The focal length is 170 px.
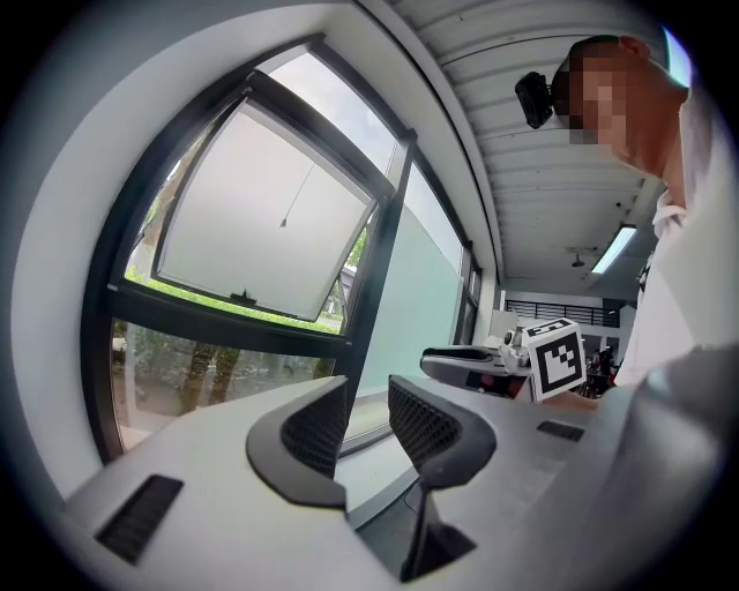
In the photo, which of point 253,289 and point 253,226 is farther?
point 253,289

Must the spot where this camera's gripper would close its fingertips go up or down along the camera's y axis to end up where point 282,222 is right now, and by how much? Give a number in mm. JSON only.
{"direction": "up", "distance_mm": 373}

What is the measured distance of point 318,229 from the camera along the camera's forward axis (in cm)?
81.4

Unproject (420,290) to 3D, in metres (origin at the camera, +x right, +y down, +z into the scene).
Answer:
(0.431, -0.028, 1.355)

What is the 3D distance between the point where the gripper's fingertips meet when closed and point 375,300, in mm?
689

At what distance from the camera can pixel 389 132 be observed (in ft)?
3.316

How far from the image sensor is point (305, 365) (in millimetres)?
847

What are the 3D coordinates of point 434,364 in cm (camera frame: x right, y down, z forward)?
(8.7, 9.0, 20.6)

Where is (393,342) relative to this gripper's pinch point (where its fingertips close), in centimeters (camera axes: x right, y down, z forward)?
(17.0, 27.6, 104.0)

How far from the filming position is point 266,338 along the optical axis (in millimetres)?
496

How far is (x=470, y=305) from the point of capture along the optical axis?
8.138 feet

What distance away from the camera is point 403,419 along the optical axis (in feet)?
0.302

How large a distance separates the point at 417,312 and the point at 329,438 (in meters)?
1.331

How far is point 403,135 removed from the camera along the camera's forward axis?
1023 mm

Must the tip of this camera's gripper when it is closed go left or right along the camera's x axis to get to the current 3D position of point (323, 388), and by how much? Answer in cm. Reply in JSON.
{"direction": "left", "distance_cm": 3.2}

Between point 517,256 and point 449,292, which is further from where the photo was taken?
point 517,256

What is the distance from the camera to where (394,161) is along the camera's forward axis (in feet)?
3.212

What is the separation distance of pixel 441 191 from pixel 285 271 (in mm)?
1623

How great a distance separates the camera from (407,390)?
0.090 meters

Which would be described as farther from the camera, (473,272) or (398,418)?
(473,272)

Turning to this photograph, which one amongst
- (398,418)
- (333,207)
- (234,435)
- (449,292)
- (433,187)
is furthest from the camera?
(449,292)

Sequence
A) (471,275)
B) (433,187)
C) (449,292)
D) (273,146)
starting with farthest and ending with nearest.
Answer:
(471,275), (449,292), (433,187), (273,146)

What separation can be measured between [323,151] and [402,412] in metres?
0.897

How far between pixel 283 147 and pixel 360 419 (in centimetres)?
171.4

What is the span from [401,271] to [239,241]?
3.037 ft

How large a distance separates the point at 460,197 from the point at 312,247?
1.609m

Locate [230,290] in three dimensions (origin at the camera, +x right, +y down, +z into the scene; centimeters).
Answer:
(-60.5, -1.6, 65.9)
